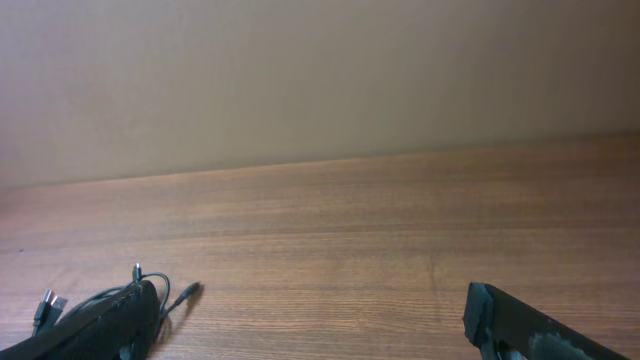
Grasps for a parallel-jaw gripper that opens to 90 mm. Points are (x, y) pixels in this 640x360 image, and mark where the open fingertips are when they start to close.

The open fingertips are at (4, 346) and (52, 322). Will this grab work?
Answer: No

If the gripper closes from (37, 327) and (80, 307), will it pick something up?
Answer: Yes

